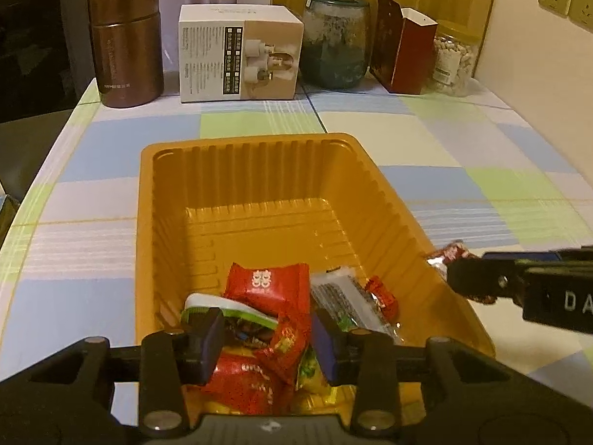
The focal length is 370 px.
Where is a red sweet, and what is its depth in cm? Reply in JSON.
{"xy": [275, 289], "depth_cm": 26.8}
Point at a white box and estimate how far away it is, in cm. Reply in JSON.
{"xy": [237, 51], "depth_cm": 49.3}
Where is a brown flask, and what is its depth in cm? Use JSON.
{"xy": [123, 10], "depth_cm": 43.0}
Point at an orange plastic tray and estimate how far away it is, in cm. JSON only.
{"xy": [253, 201], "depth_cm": 37.5}
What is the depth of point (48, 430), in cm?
5.0
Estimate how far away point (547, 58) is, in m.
0.503
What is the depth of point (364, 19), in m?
0.520
